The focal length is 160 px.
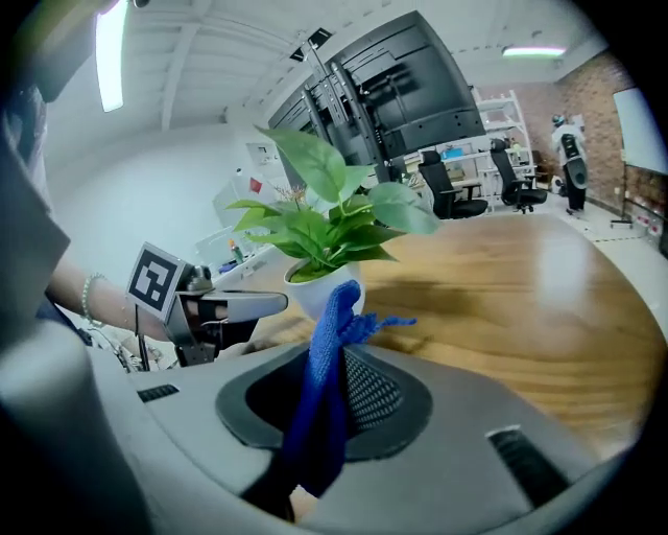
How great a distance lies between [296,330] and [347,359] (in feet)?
0.49

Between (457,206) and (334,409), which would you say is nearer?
(334,409)

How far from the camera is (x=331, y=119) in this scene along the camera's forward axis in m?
0.62

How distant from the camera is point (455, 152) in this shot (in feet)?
6.47

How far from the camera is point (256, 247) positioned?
1.12 m

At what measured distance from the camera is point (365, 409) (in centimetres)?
6.6

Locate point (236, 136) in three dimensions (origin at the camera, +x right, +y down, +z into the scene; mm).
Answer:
(-1267, -1708, 1530)

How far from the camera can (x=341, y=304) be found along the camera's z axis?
0.370ft

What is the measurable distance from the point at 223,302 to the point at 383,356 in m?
0.17

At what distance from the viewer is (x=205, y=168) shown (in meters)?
1.35

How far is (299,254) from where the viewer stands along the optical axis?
6.83 inches

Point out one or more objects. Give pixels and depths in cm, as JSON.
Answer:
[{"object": "pot", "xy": [319, 294], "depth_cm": 15.6}, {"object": "blue cloth", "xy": [329, 355], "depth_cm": 9.1}]

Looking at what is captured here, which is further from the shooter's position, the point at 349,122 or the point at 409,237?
the point at 349,122

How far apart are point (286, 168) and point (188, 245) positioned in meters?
1.31

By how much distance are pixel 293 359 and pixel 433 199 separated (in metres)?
2.08

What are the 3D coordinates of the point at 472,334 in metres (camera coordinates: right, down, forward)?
(0.136, 0.067, 0.116)

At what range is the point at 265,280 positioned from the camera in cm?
48.8
